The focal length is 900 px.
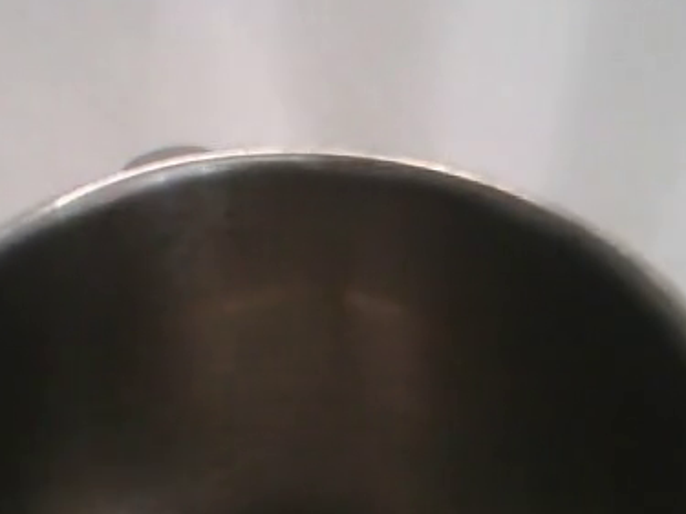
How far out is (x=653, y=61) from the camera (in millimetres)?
455

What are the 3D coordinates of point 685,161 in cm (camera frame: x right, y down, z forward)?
(17.5, -4.9, 48.3)

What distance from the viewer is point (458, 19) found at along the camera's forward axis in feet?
1.466

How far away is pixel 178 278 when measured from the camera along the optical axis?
118 mm

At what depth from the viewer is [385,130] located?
47.8 centimetres

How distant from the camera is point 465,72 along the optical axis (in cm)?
46.0

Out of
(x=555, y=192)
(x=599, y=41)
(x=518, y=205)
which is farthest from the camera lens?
(x=555, y=192)

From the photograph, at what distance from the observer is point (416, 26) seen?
0.449 metres

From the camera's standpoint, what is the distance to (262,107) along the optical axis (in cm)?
47.4

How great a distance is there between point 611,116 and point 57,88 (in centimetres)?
28.9

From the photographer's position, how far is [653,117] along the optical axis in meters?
0.470

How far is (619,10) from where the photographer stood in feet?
1.451

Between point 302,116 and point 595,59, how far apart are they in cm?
14.8

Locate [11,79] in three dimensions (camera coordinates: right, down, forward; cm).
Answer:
(-17.7, -9.5, 46.9)

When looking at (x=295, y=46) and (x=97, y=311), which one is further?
(x=295, y=46)

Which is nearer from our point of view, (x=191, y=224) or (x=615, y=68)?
(x=191, y=224)

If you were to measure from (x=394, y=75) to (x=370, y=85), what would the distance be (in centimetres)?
1.3

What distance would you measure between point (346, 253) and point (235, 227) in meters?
0.015

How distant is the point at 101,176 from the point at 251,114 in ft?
0.308

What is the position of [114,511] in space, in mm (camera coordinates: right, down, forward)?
(-32, 35, 125)

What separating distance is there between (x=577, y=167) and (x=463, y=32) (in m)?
0.097

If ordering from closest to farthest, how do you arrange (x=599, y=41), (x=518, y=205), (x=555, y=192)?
(x=518, y=205)
(x=599, y=41)
(x=555, y=192)

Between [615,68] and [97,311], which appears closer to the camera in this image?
[97,311]
